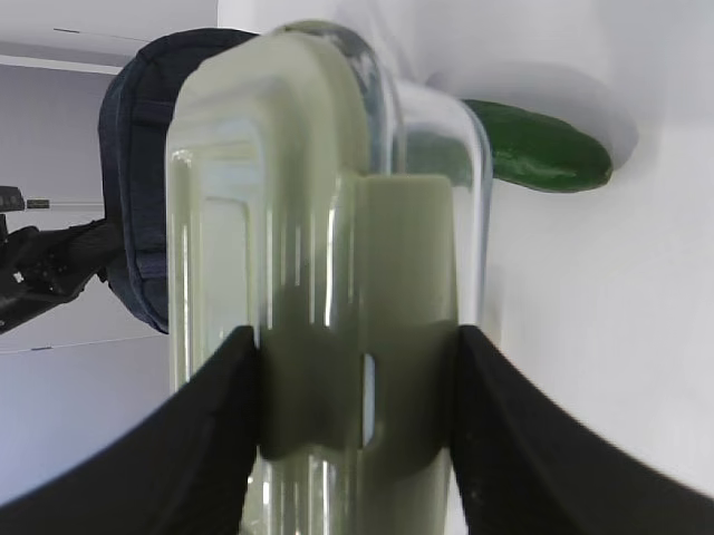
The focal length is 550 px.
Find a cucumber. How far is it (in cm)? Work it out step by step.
Location: (539, 153)
Endpoints: (524, 185), (544, 115)
Apparent size = √((544 - 524)² + (185 - 115)²) = 73 px
Physical size ≈ 3.6 cm
Depth = focal length · physical size / apparent size = 550 · 3.6 / 73 = 27.1 cm
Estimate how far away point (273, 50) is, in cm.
11.5
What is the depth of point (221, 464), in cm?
8.2
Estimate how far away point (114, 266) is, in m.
0.440
